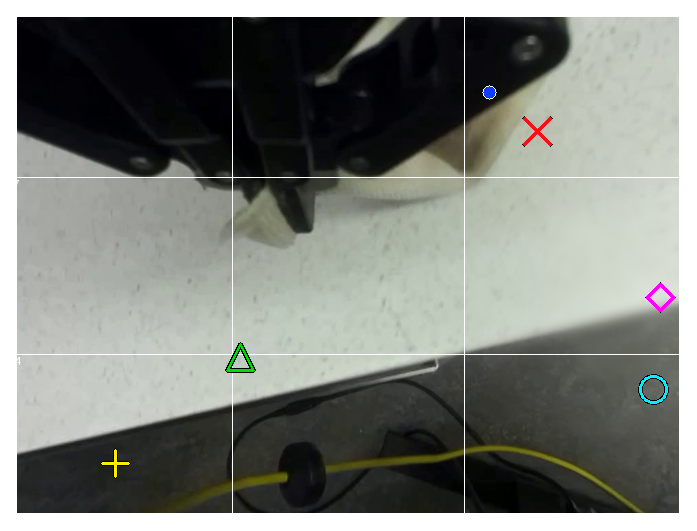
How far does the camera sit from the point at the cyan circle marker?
97.4cm
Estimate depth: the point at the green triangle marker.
26.6cm
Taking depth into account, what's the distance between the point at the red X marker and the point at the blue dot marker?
16.0cm
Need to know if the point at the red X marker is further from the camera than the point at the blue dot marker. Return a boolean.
True
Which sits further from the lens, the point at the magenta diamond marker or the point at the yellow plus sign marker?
The point at the yellow plus sign marker
